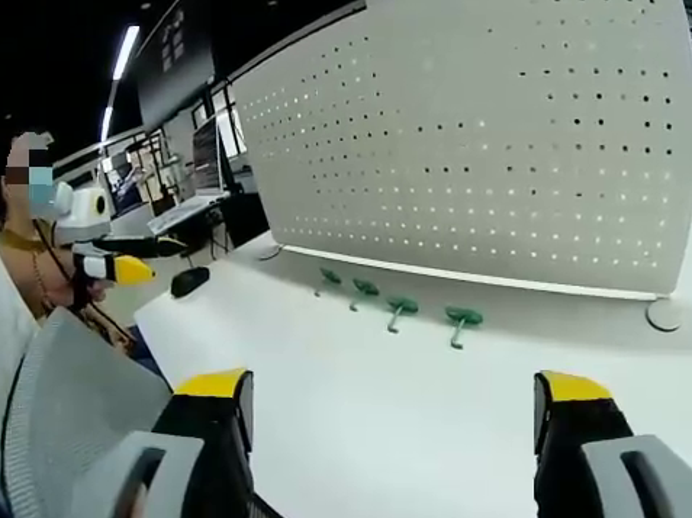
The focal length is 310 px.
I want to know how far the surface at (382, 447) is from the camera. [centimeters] 21.8 cm
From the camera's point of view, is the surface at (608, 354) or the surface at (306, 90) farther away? the surface at (306, 90)
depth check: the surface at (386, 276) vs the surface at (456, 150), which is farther the surface at (386, 276)
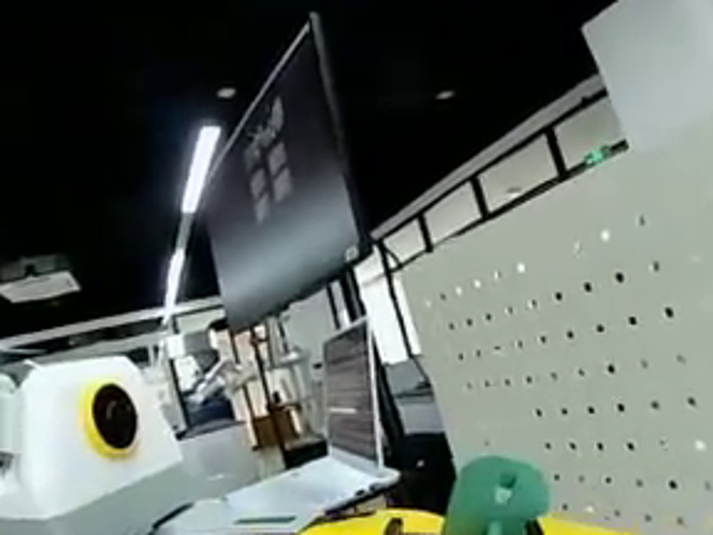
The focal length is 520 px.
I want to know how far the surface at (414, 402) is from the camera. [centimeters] 312.4 cm
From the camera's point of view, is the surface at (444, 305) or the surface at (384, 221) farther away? the surface at (384, 221)
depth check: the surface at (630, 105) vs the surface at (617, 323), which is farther the surface at (630, 105)
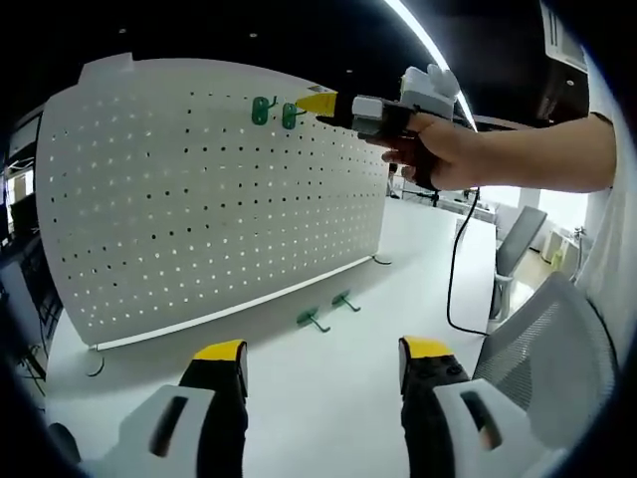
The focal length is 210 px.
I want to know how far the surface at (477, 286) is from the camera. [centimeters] 44.5 cm
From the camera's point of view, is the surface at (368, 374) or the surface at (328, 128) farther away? the surface at (328, 128)
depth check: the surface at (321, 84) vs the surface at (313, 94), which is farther the surface at (321, 84)
